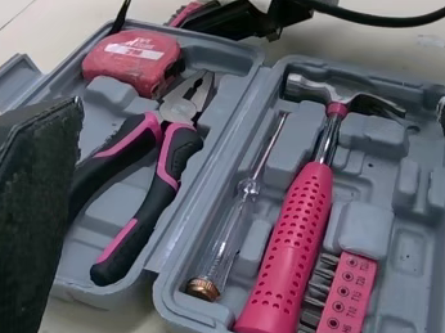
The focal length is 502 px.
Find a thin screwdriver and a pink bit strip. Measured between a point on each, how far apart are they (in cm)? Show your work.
Thin screwdriver: at (240, 215), depth ≈ 23.8 cm
Pink bit strip: at (333, 293), depth ≈ 20.3 cm
Gap in the image plane ≈ 4.7 cm
Depth gap = 23.8 − 20.3 = 3.5 cm
Straight-line distance = √(gap in the image plane² + depth gap²) = √(4.7² + 3.5²) = 5.9 cm
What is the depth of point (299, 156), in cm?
26.9
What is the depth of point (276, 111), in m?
0.30
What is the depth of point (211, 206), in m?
0.24
